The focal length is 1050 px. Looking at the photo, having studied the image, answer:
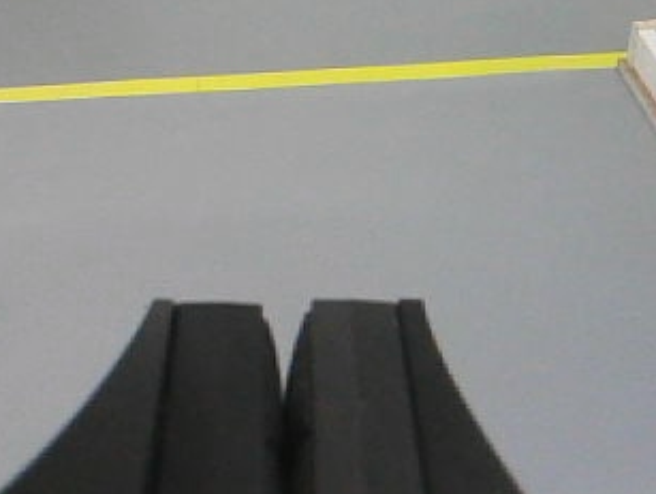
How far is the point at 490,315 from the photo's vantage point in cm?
141.6

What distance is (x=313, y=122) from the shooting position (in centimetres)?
179.1

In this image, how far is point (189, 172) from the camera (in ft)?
5.56

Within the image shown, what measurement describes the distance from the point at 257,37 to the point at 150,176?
479mm

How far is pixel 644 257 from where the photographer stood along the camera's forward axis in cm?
149.0

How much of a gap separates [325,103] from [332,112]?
0.093 ft

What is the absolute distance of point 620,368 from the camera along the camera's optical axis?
1336 millimetres

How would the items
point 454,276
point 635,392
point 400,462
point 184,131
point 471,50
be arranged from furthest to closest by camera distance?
point 471,50, point 184,131, point 454,276, point 635,392, point 400,462

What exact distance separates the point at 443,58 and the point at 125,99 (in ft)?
1.94

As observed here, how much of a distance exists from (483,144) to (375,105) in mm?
217

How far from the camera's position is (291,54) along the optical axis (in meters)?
1.98

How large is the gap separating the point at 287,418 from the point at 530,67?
1.85 metres

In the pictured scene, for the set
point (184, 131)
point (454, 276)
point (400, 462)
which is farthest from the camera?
point (184, 131)

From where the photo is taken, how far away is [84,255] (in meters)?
1.55

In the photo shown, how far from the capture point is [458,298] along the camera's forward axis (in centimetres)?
144.4

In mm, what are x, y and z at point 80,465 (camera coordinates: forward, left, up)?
(103, 23, -20)

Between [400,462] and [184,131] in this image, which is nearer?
[400,462]

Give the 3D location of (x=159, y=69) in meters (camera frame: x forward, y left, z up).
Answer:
(1.951, 0.318, 0.331)

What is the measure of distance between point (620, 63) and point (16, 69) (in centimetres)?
112.4

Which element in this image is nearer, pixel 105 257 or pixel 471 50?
pixel 105 257

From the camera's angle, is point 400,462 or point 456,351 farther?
point 456,351

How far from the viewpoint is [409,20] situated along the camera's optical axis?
206.5 cm

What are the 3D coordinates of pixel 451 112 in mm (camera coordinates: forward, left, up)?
(1795, -212, 229)
